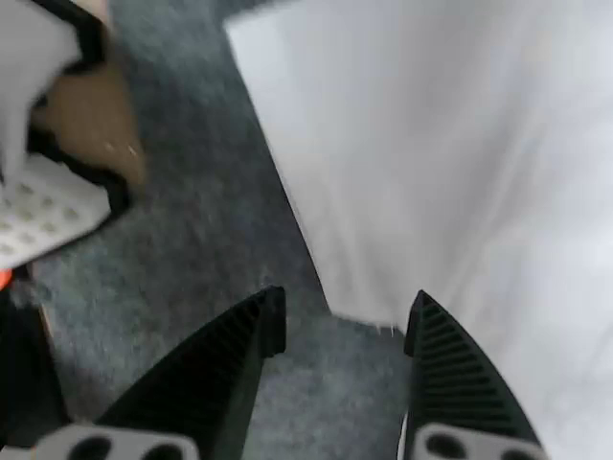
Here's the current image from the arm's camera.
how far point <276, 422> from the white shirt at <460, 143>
Just about 16.8 centimetres.
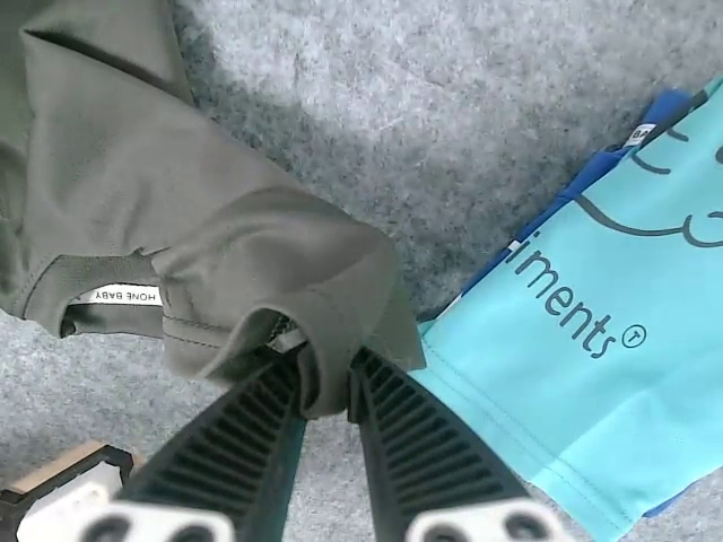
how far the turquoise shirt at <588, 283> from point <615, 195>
Just about 3.8 centimetres.
